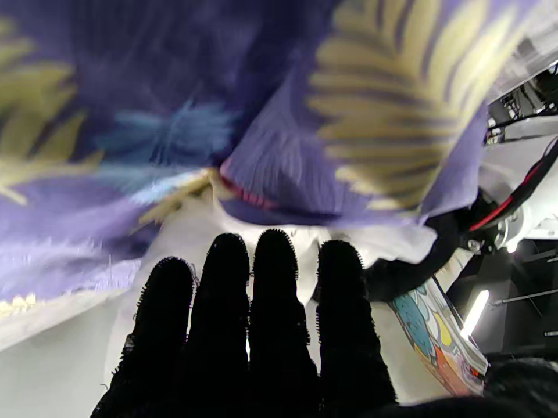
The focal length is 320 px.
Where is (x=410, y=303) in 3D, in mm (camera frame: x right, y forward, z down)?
(483, 1174, 349)

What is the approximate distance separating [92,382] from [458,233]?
62.8 centimetres

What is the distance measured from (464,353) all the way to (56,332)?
53.57 inches

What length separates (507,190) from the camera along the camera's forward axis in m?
0.27

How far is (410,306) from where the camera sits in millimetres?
1167

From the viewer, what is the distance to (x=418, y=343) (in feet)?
3.60

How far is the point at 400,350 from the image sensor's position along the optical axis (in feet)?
3.38

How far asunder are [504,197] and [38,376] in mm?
696

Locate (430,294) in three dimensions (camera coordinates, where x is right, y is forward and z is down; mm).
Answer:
(616, 1295, 349)

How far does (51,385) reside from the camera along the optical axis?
0.51m

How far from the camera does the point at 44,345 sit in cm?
53.8

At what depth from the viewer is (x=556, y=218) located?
0.930 feet

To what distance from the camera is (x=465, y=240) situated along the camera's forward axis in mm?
272

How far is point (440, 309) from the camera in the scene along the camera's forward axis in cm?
129.4

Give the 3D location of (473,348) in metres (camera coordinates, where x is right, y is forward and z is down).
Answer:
(0.802, 1.307, 0.577)
